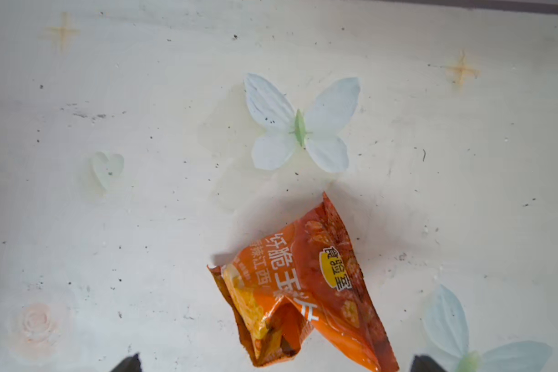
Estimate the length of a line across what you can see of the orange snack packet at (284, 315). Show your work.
Actual span ≈ 9.7 cm
Edge pixels: (239, 335), (364, 281)
Span in pixels = √((364 - 239)² + (335 - 281)²) = 136 px
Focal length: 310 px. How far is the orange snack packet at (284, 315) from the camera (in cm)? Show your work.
Distance from the camera = focal length × actual span / span in pixels = 310 × 9.7 / 136 = 22.1 cm
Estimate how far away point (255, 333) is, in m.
0.201
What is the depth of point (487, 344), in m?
0.259
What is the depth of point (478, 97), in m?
0.264
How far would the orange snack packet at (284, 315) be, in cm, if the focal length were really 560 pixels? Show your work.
Distance from the camera = focal length × actual span / span in pixels = 560 × 9.7 / 136 = 39.9 cm
